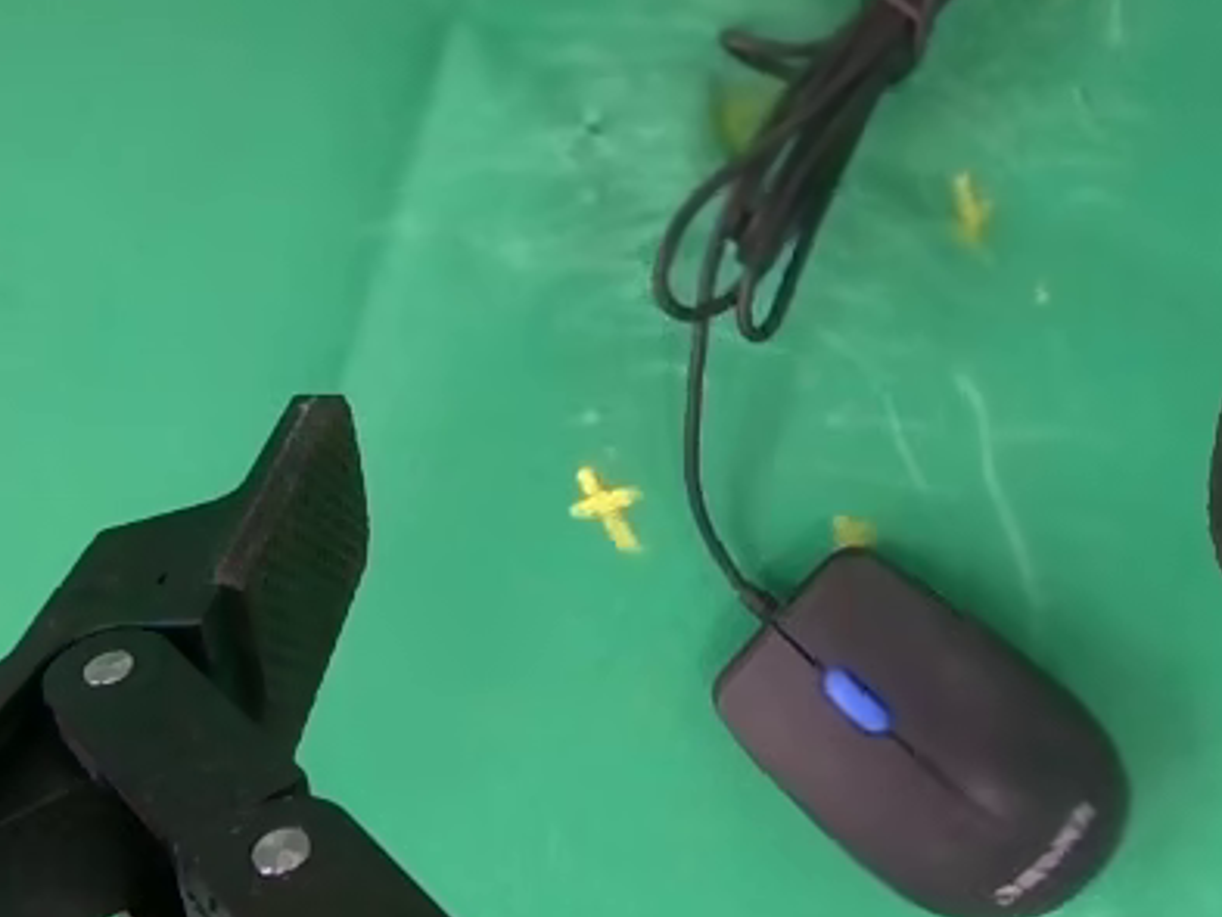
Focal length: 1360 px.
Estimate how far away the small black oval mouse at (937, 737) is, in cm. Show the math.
Actual size ≈ 6.0 cm
Endpoints: (846, 851), (1010, 647)
Size in the image = √((1010 − 846)² + (851 − 647)²) = 262 px
Depth = focal length × actual size / size in the image = 1360 × 6.0 / 262 = 31.1 cm
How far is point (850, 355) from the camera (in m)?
0.291
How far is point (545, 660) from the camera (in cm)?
29.7
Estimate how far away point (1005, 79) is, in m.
0.280
